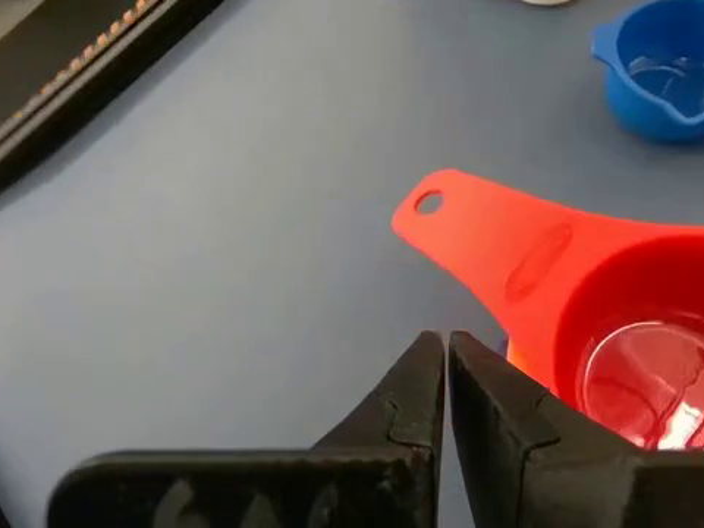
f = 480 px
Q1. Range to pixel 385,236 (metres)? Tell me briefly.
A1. 0.208 meters or so.

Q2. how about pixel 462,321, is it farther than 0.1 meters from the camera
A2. yep

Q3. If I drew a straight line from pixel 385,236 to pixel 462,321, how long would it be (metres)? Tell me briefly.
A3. That's roughly 0.051 meters.

